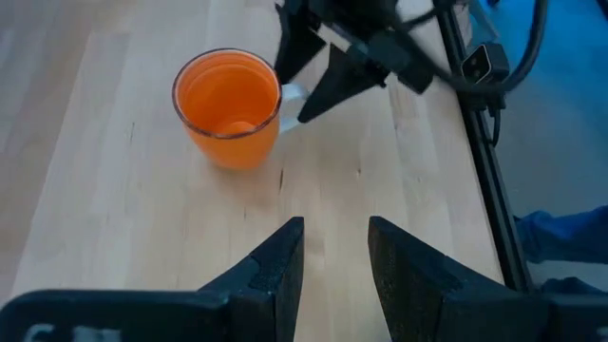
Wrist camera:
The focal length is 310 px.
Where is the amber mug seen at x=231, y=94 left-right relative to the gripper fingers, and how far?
8.6 centimetres to the left
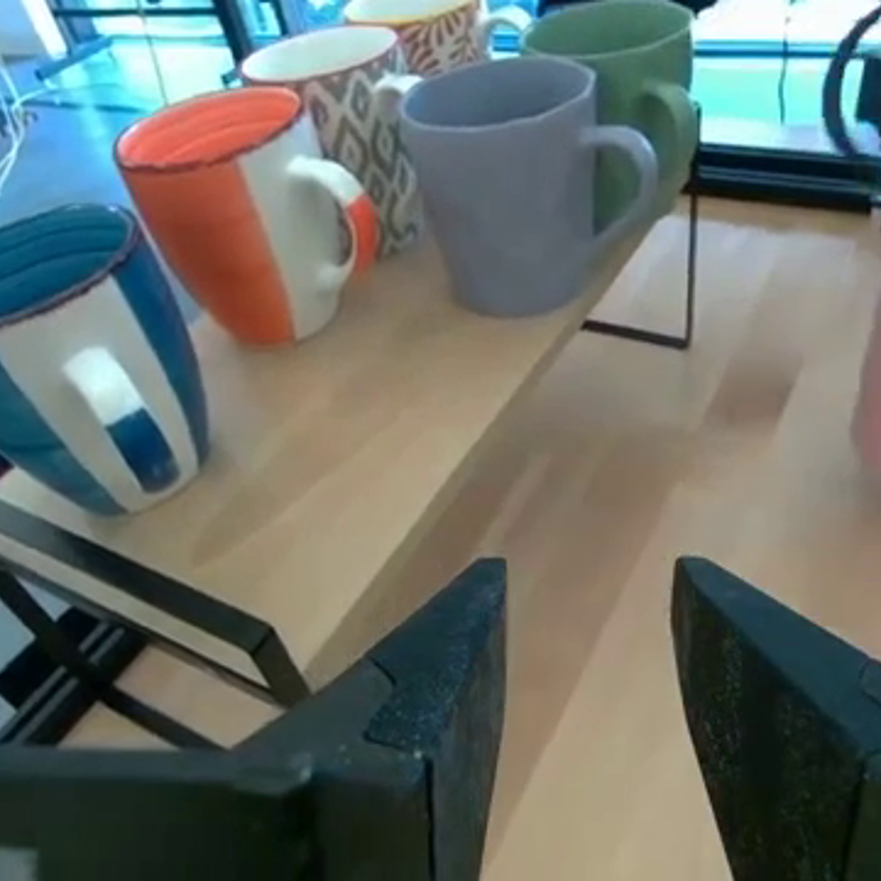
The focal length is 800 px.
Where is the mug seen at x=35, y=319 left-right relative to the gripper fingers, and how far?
16.6 centimetres to the left
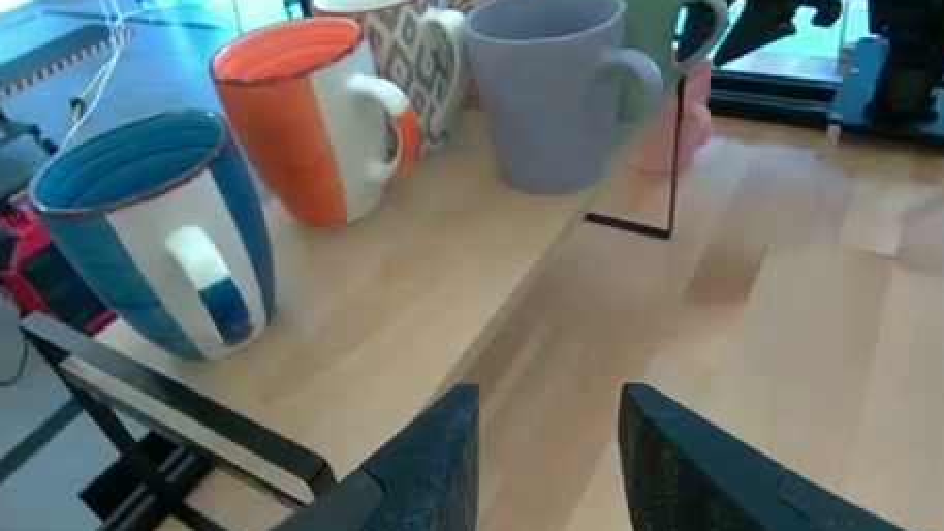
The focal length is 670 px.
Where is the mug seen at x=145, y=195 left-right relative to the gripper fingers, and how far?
14.7 centimetres to the left
